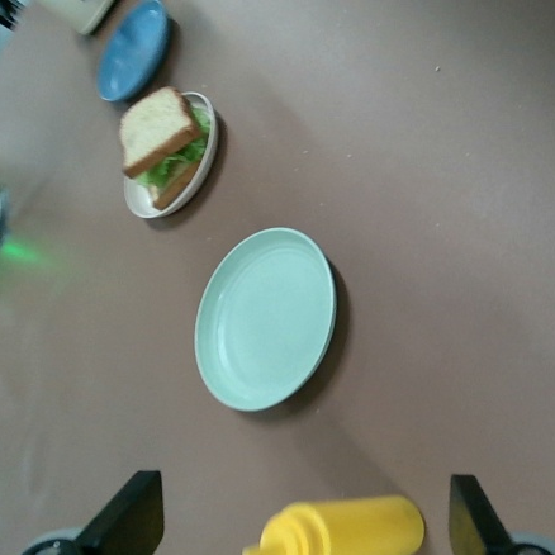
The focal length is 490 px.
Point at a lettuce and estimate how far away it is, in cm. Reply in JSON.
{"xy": [157, 176], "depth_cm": 70.4}
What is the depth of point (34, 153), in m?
1.100
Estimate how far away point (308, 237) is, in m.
0.508
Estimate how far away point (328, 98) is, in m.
0.583
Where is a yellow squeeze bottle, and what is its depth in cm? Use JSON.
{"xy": [316, 545], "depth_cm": 28.6}
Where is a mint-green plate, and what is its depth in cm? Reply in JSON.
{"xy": [267, 309], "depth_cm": 54.3}
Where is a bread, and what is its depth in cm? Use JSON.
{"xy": [157, 126], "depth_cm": 68.9}
